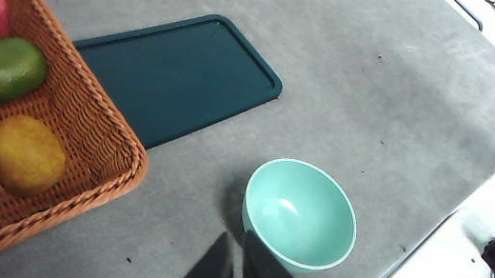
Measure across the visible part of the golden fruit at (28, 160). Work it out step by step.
Actual size ≈ 6.8 cm
Edges: (1, 122), (48, 189)
Size in pixels = √((48 - 1)² + (189 - 122)²) = 82 px
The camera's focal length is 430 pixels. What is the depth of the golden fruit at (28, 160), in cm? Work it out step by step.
Depth = focal length × actual size / size in pixels = 430 × 6.8 / 82 = 35.7 cm
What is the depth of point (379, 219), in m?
0.532
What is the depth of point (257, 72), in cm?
60.4
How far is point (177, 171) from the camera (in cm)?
46.7
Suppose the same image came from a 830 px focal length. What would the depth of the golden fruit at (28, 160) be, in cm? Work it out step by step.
Depth = focal length × actual size / size in pixels = 830 × 6.8 / 82 = 68.8 cm
